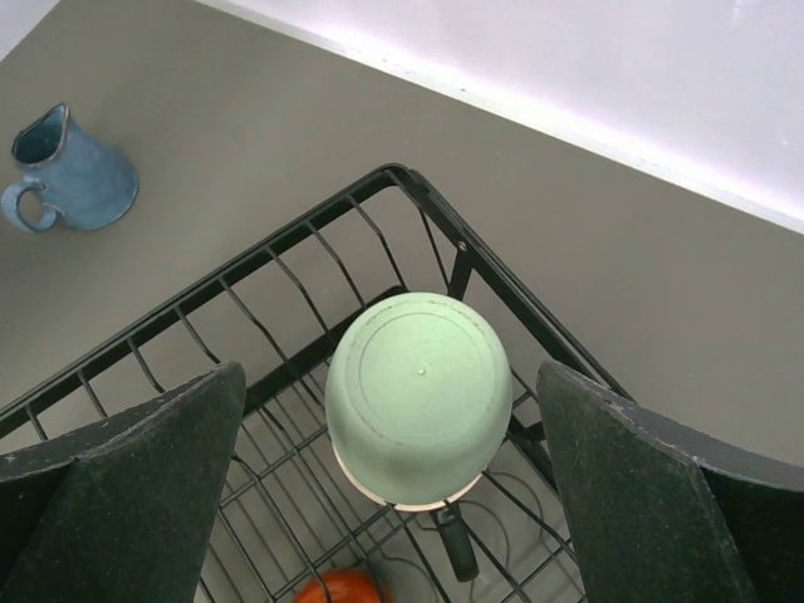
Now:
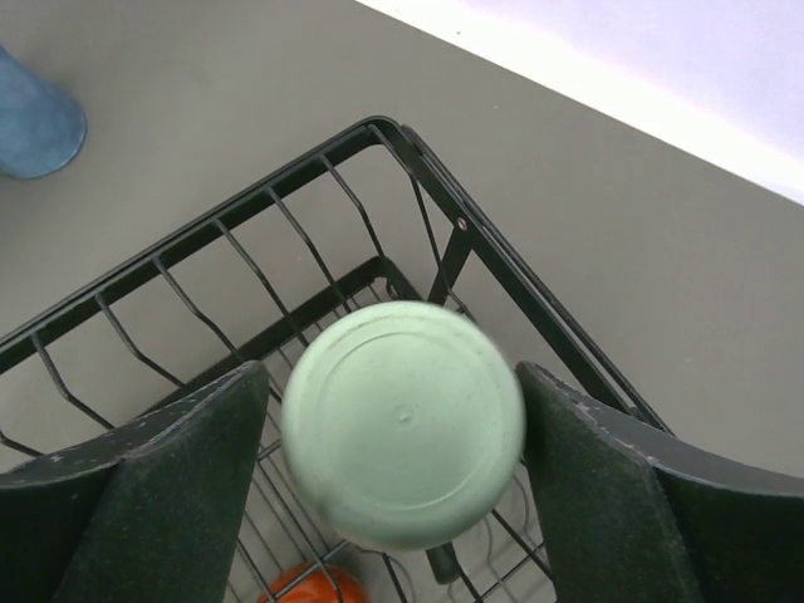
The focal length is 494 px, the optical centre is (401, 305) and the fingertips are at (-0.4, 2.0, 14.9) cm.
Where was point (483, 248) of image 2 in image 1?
[481, 266]
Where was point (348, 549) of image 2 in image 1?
[377, 558]
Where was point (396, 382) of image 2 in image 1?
[415, 347]
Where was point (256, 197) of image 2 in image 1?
[299, 229]
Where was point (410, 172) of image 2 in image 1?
[419, 206]
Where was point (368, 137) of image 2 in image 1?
[385, 180]
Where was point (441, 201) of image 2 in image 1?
[445, 228]
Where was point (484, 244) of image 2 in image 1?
[481, 262]
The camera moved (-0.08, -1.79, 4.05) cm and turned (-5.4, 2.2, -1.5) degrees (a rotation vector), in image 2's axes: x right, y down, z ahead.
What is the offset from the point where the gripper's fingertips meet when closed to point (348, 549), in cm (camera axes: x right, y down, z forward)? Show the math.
Same point in image 1: (377, 558)
Lens distortion: small
Corrected for the turn = (377, 558) rotated by (5.4, -2.2, 1.5) degrees = (354, 501)
Disparity in y = 501 - 549 = -48 px
Pixels from centre = 501 - 305 = 196 px
Depth = (focal length × move down - pixels from centre × move ahead) / disparity = (494 × (-1.79) - 196 × 4.05) / (-48) = (-884.26 - 793.8) / (-48) = -1678.06 / (-48) = 35.0 cm
Right of the camera ≈ -3.8 cm
Down from the camera ≈ 17.5 cm
Offset = (right, down, depth) - fingertips = (-3.8, 17.5, 35.0) - (-0.4, 2.0, 14.9) = (-3.4, 15.5, 20.1) cm
Between the fingers? no
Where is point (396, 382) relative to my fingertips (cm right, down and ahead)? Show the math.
Same point in image 1: (415, 347)
Lens distortion: small
Corrected for the turn = (415, 347) rotated by (5.4, -2.2, 1.5) degrees = (396, 300)
Disparity in y = 300 - 382 = -82 px
Pixels from centre = 300 - 305 = -5 px
Depth = (focal length × move down - pixels from centre × move ahead) / disparity = (494 × (-1.79) - (-5) × 4.05) / (-82) = (-884.26 - (-20.25)) / (-82) = -864.01 / (-82) = 10.5 cm
Right of the camera = (x - centre x) × depth / focal length = (396 - 401) × 10.5 / 494 = -0.1 cm
Down from the camera = (y - centre y) × depth / focal length = (382 - 305) × 10.5 / 494 = 1.6 cm
Offset = (right, down, depth) - fingertips = (-0.1, 1.6, 10.5) - (-0.4, 2.0, 14.9) = (0.3, -0.4, -4.4) cm
Between the fingers? no
